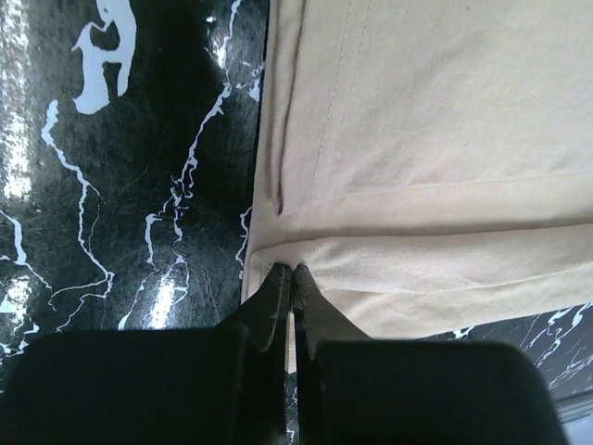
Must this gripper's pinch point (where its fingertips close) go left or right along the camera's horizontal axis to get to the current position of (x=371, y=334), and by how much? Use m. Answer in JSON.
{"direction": "right", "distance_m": 0.018}

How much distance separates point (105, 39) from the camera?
92mm

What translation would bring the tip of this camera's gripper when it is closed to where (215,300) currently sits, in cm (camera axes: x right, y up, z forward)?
(-3.5, -1.4, 1.1)

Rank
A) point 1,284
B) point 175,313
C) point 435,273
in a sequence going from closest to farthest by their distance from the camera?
1. point 1,284
2. point 175,313
3. point 435,273

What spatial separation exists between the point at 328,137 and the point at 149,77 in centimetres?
6.2

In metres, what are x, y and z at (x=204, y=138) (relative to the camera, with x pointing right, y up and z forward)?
(-0.030, 0.028, 0.116)

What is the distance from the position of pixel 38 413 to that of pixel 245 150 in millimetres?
103

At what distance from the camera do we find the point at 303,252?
0.157 metres

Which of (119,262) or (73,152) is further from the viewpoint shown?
(119,262)

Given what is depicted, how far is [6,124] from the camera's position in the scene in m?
0.095

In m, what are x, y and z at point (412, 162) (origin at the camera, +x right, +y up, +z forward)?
(0.048, 0.027, 0.152)

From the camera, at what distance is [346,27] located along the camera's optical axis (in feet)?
0.372

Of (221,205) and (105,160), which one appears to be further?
(221,205)

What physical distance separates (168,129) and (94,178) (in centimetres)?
2.7

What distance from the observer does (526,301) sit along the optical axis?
0.829 feet

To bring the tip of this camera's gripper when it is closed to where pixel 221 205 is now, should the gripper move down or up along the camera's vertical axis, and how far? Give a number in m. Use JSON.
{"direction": "up", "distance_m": 0.027}

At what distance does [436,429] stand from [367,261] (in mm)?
143

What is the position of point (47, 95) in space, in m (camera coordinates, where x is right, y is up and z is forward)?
(-0.066, 0.034, 0.095)

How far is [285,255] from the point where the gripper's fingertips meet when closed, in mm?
9

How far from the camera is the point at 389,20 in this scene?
4.58 inches

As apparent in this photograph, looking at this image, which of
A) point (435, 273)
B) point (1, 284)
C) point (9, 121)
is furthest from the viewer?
point (435, 273)

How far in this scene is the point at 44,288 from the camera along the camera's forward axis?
0.416ft

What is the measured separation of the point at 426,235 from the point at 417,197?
2.8 centimetres

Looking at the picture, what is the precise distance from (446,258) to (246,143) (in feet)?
0.408

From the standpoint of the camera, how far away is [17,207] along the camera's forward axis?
0.108m

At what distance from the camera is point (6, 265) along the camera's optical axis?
117mm

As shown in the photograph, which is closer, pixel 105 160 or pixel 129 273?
pixel 105 160
